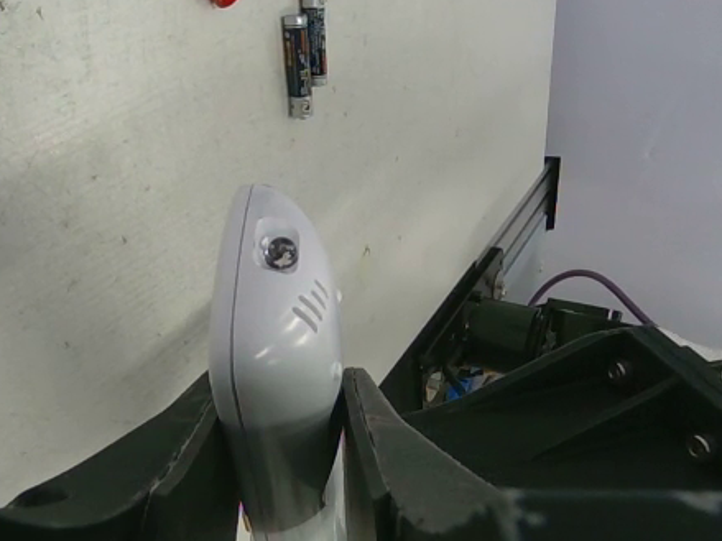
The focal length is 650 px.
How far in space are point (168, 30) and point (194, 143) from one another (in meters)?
0.04

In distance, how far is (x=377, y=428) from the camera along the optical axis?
0.10 meters

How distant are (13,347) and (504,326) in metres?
0.42

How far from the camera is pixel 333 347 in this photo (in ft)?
0.36

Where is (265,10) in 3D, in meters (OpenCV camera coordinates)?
(-0.039, -0.105, 0.263)

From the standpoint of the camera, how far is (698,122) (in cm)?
68.8

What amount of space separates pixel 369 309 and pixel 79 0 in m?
0.26

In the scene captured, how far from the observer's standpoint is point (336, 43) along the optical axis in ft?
1.03

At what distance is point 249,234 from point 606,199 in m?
0.74

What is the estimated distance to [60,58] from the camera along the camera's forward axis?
18.3 centimetres

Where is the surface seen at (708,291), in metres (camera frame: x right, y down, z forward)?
(0.399, 0.026, 0.772)

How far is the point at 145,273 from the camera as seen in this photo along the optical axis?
0.23 m

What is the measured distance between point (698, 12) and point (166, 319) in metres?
0.61

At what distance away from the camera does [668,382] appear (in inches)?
6.93

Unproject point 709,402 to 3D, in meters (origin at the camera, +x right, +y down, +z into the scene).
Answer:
(0.087, 0.033, 0.167)

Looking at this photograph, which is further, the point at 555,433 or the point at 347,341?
the point at 347,341

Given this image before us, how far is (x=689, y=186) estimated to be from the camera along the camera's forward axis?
2.372 feet

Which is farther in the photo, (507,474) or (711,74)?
(711,74)

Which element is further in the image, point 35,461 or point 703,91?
point 703,91

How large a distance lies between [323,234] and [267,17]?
4.41 inches

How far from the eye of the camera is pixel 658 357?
0.18m

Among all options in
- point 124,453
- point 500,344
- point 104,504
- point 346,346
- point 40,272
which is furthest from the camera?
point 500,344

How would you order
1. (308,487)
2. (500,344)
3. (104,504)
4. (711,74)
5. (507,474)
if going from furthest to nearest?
(711,74)
(500,344)
(507,474)
(308,487)
(104,504)
